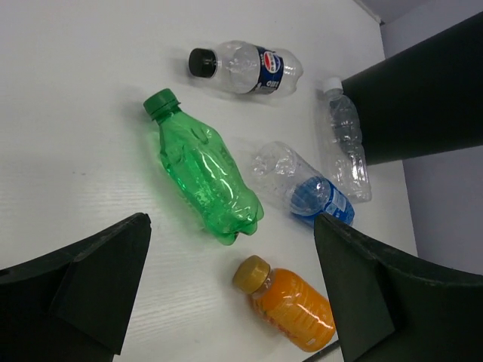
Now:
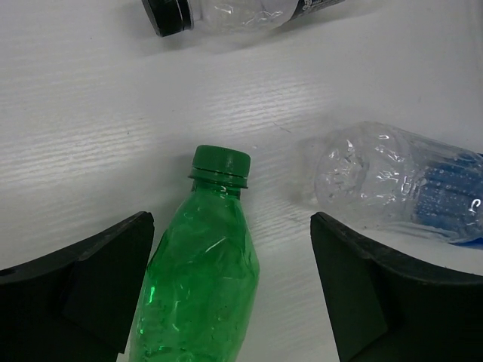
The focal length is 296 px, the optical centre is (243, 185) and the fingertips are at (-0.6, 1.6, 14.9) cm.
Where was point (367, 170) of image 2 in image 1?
[277, 162]
